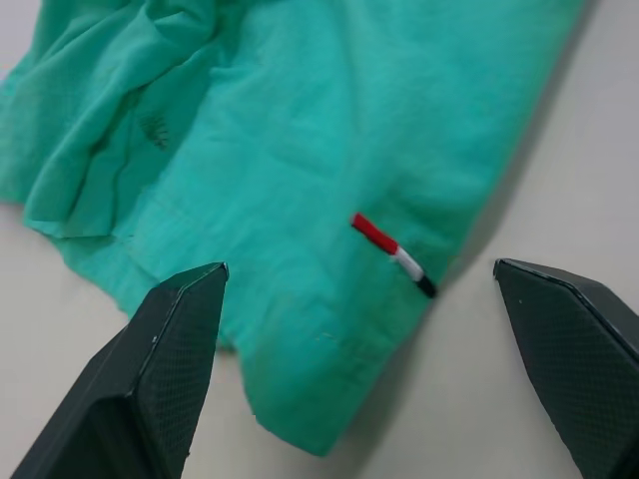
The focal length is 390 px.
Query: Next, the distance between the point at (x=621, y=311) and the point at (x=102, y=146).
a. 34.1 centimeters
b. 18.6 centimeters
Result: b. 18.6 centimeters
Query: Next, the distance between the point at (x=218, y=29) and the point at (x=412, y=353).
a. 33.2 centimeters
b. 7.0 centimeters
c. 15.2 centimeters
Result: c. 15.2 centimeters
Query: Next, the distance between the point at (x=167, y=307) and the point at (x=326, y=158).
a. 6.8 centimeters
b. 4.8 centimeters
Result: a. 6.8 centimeters
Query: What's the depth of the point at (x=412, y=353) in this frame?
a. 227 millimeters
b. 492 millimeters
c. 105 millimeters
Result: c. 105 millimeters
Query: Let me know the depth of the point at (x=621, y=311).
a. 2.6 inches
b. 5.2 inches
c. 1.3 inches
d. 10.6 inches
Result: a. 2.6 inches
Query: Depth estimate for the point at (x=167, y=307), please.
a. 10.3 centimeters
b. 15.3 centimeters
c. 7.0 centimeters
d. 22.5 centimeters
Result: c. 7.0 centimeters
